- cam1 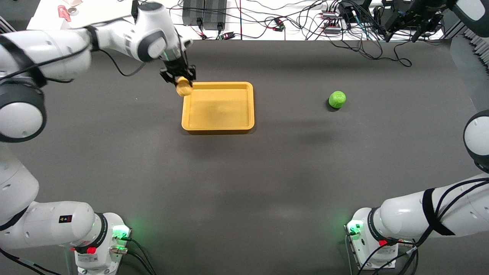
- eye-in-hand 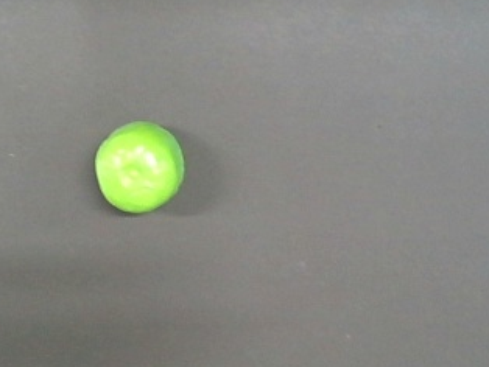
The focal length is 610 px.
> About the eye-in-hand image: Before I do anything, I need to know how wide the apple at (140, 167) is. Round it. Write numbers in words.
eight centimetres
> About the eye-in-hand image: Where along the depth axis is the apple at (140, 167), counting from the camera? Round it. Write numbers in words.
forty-nine centimetres
